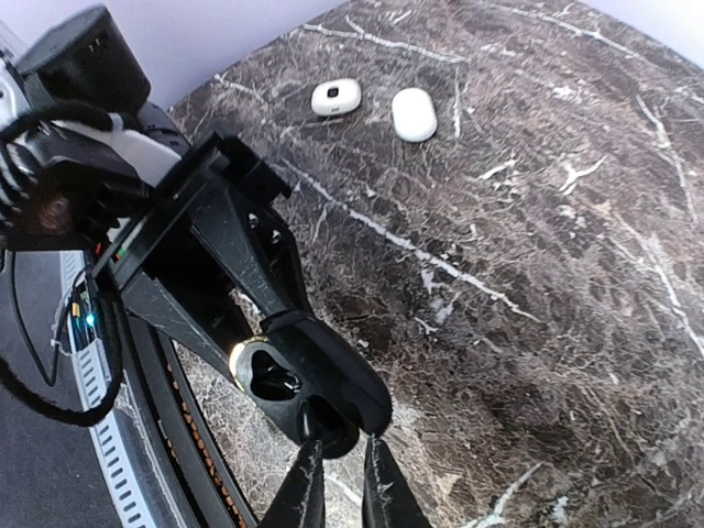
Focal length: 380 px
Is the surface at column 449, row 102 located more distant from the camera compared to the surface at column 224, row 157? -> Yes.
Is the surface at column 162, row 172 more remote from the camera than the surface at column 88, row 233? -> Yes.
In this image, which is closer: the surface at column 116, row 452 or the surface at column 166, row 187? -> surface at column 166, row 187
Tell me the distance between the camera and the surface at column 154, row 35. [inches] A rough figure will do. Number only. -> 17
